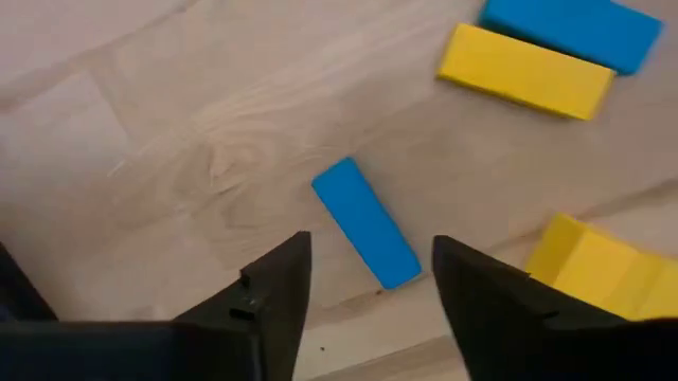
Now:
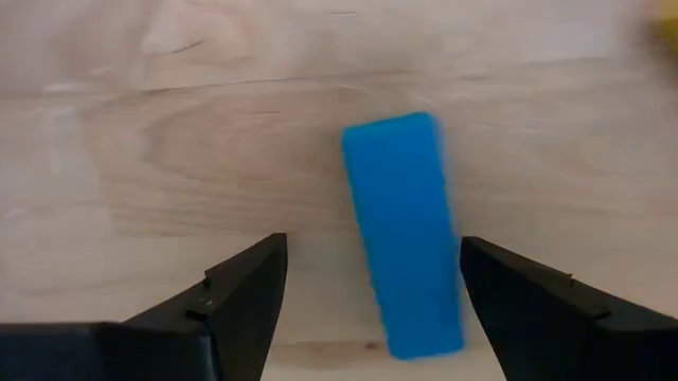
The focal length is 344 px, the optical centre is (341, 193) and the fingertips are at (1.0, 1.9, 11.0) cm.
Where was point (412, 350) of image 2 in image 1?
[393, 281]
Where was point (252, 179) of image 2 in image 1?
[280, 218]
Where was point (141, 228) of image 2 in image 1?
[235, 262]
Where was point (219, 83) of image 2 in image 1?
[248, 178]
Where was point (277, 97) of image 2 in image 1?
[277, 175]
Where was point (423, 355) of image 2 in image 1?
[399, 282]
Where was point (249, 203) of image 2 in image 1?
[283, 231]
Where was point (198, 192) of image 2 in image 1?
[257, 234]
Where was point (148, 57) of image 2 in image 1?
[213, 179]
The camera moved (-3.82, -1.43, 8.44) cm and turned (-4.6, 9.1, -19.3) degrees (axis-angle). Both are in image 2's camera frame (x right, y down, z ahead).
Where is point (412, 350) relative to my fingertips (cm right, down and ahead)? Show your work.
Same point in image 1: (393, 281)
Lens distortion: small
Corrected for the turn = (393, 281) rotated by (4.6, -9.1, 19.3) degrees = (312, 255)
Parallax in x = 312 - 412 = -100 px
Pixels from centre = 312 - 341 = -29 px
Depth = (focal length × move right - pixels from centre × move ahead) / parallax = (344 × (-3.82) - (-29) × 8.44) / (-100) = (-1314.08 - (-244.76)) / (-100) = -1069.32 / (-100) = 10.7 cm
Right of the camera = (x - centre x) × depth / focal length = (412 - 341) × 10.7 / 344 = 2.2 cm
Down from the camera = (y - centre y) × depth / focal length = (350 - 193) × 10.7 / 344 = 4.9 cm
From the fingertips = (right, down, depth) - fingertips = (2.2, 4.9, 10.7) - (1.0, 1.9, 11.0) = (1.2, 3.0, -0.3) cm
If I closed now, would that point be between the fingertips? no
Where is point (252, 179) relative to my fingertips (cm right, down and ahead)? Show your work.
Same point in image 1: (280, 218)
Lens distortion: small
Corrected for the turn = (280, 218) rotated by (4.6, -9.1, 19.3) degrees = (222, 159)
Parallax in x = 222 - 252 = -30 px
Pixels from centre = 222 - 341 = -119 px
Depth = (focal length × move right - pixels from centre × move ahead) / parallax = (344 × (-3.82) - (-119) × 8.44) / (-30) = (-1314.08 - (-1004.36)) / (-30) = -309.72 / (-30) = 10.3 cm
Right of the camera = (x - centre x) × depth / focal length = (252 - 341) × 10.3 / 344 = -2.7 cm
Down from the camera = (y - centre y) × depth / focal length = (179 - 193) × 10.3 / 344 = -0.4 cm
From the fingertips = (right, down, depth) - fingertips = (-2.7, -0.4, 10.3) - (1.0, 1.9, 11.0) = (-3.7, -2.3, -0.7) cm
If I closed now, would that point be between the fingertips? no
